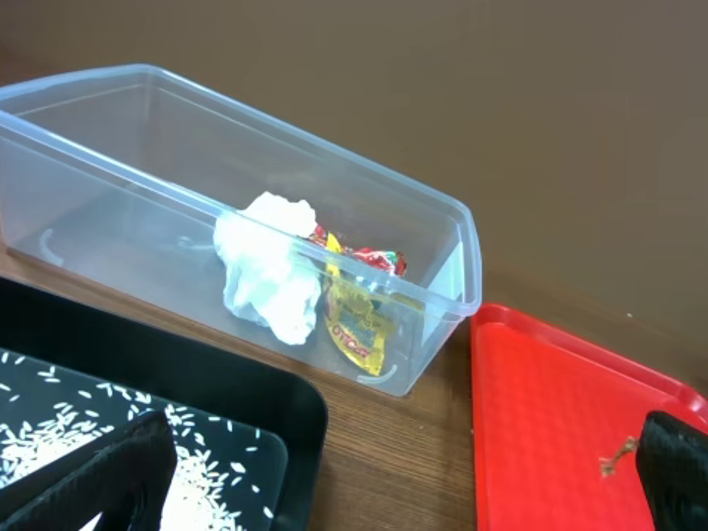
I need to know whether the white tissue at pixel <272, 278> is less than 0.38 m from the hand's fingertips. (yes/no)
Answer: yes
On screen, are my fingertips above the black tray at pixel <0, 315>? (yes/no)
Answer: no
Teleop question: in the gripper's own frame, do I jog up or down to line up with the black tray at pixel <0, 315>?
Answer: down
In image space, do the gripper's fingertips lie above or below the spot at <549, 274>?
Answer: below
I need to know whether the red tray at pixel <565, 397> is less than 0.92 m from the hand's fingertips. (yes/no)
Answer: yes
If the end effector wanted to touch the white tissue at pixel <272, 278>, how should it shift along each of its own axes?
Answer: left: 0.085 m, then down: 0.067 m, then forward: 0.195 m
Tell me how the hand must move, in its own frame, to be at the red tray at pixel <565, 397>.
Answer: right: 0.141 m, then down: 0.224 m, then forward: 0.266 m
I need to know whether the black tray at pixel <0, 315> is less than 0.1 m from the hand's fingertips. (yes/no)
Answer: no
